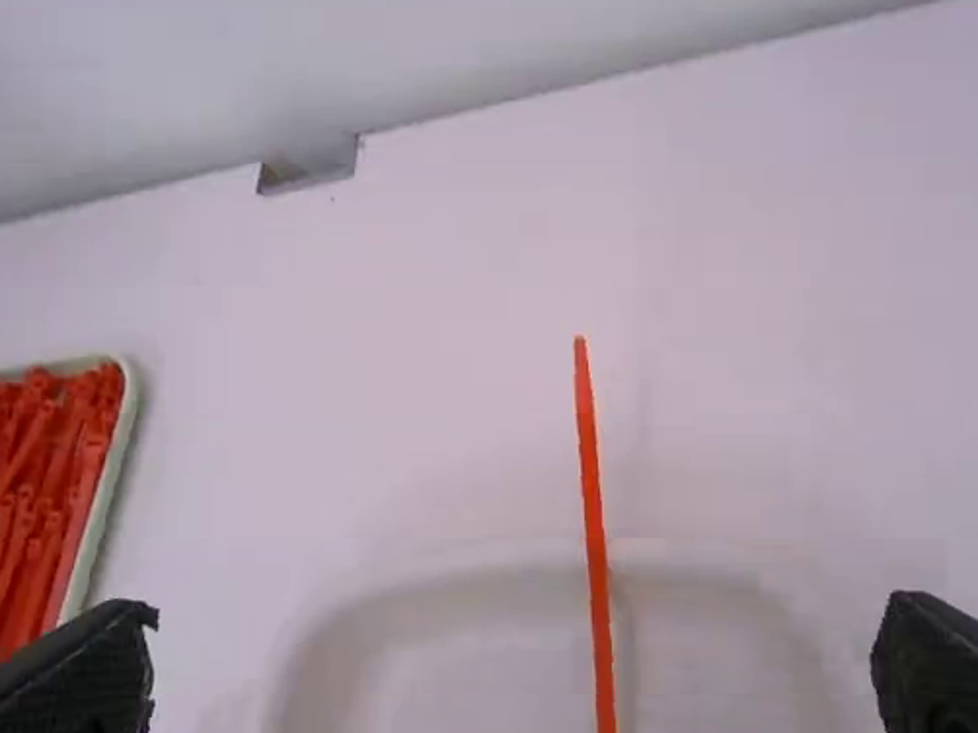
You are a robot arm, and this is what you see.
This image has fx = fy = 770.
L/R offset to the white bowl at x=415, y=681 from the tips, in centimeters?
left: 3.7 centimeters
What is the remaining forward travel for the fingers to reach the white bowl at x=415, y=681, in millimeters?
around 132 millimeters
